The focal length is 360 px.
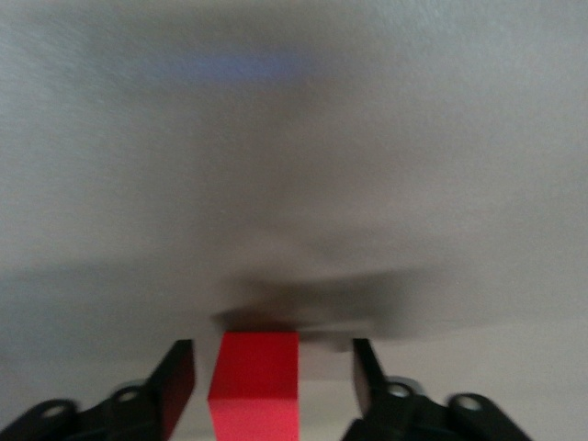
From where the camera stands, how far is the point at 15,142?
11.8 cm

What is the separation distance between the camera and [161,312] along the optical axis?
154 mm

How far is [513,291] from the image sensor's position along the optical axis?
0.472ft

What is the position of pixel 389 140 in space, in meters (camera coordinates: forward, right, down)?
(0.115, 0.030, -0.026)

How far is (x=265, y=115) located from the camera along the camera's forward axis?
11.2cm

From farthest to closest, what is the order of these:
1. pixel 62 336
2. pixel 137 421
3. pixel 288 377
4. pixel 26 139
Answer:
pixel 62 336 > pixel 288 377 > pixel 26 139 > pixel 137 421

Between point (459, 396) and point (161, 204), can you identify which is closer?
point (459, 396)

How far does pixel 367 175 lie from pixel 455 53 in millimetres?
44

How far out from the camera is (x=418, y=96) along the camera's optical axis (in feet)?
0.353

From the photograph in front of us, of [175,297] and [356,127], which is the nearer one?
[356,127]

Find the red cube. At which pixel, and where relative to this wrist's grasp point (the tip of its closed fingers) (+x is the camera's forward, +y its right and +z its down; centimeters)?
(255, 386), offset (-2.4, -0.5, 0.5)

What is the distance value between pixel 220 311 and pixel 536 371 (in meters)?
0.150

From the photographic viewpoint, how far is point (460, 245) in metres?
0.134

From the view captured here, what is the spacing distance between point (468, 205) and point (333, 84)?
0.064 meters

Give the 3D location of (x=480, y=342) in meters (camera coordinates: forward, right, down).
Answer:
(0.158, 0.083, 0.054)

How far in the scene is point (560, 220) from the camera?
0.418 feet

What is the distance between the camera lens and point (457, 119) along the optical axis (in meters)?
0.111

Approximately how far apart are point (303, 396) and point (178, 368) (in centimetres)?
7.4
